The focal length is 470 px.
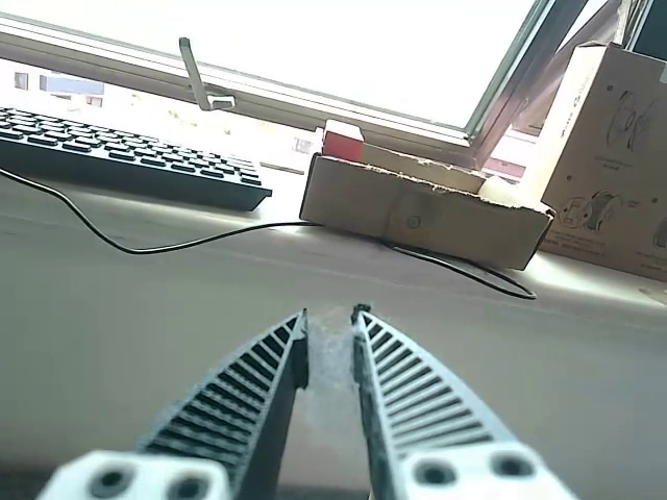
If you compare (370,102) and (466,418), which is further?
(370,102)

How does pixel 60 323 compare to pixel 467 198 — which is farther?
pixel 60 323

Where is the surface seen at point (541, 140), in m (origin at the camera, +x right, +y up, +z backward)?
(0.209, 0.110, -0.475)

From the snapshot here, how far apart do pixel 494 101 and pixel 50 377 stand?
65.6cm

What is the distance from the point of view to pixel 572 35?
636 millimetres

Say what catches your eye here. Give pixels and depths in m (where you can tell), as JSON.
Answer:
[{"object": "cardboard box", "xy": [417, 208], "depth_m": 0.344}, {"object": "black cable", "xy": [157, 249]}, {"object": "keyboard", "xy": [125, 157], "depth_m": 0.318}]

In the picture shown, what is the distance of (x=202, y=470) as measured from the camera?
0.074 meters

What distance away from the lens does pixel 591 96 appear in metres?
0.403

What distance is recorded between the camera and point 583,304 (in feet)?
1.283

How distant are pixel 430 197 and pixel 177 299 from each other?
0.210 m

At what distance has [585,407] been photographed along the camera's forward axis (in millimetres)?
471

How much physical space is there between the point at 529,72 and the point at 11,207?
641mm

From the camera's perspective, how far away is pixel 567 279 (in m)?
0.398

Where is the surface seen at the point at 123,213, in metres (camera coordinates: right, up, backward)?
(-0.139, 0.024, -0.312)

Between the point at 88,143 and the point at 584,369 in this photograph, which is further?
the point at 584,369

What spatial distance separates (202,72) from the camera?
0.668 m

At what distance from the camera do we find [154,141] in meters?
0.392

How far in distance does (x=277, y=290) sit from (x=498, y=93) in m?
0.504
